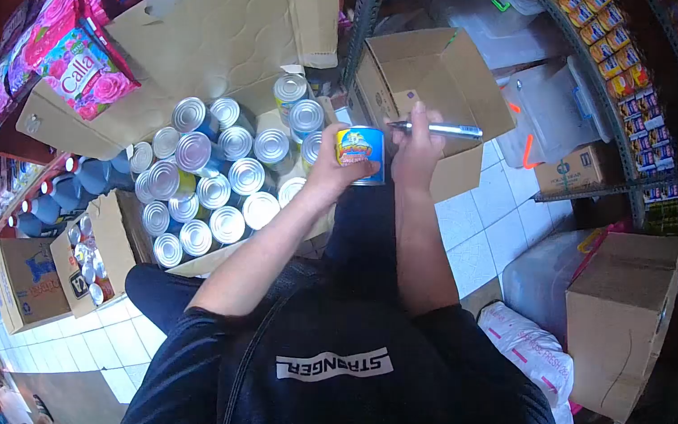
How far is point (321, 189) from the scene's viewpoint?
1.167ft

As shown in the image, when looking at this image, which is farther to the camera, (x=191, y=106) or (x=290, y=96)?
(x=290, y=96)

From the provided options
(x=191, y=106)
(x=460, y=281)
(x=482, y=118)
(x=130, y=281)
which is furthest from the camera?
(x=460, y=281)

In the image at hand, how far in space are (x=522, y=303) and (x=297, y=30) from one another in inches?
41.46

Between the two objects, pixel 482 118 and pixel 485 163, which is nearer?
pixel 482 118

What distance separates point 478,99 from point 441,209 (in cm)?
40.8

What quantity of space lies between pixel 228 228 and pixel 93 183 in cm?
54.6

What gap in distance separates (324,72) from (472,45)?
0.411 m

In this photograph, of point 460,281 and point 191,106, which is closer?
point 191,106

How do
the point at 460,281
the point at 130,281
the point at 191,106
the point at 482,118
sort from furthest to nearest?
the point at 460,281 → the point at 482,118 → the point at 130,281 → the point at 191,106

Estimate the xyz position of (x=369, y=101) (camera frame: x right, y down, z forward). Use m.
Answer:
(0.082, -0.274, 0.646)

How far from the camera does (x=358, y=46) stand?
56.6cm

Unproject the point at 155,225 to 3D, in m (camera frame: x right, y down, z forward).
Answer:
(-0.390, 0.033, 0.494)

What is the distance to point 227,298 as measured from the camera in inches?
11.68

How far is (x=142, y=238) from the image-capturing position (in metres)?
0.659

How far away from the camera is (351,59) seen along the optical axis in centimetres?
64.1

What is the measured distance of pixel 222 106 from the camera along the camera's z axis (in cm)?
49.9

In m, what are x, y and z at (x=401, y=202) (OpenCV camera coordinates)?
(0.086, -0.012, 0.370)

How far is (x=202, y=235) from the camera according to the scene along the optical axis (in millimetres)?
501

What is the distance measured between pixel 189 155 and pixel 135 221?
1.442ft

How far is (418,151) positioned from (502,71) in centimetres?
71.6

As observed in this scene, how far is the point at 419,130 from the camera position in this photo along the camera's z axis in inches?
12.61

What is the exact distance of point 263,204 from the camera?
0.511m
